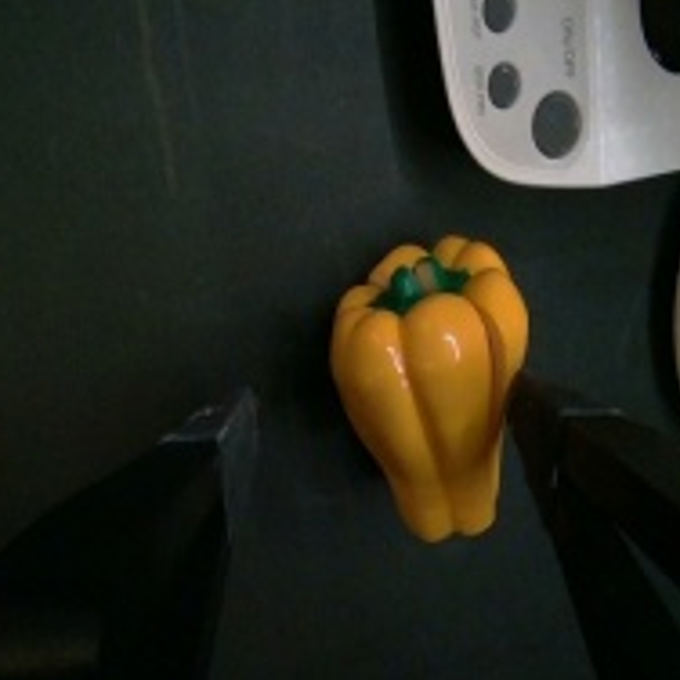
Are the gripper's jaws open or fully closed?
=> Open
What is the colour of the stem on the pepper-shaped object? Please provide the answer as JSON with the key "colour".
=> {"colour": "green"}
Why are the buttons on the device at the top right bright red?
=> The buttons on that device are grey, not red.
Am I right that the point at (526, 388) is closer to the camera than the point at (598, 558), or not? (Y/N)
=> N
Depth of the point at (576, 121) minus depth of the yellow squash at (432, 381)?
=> 22 mm
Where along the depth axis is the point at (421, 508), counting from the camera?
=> 150 mm
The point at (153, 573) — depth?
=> 86 mm
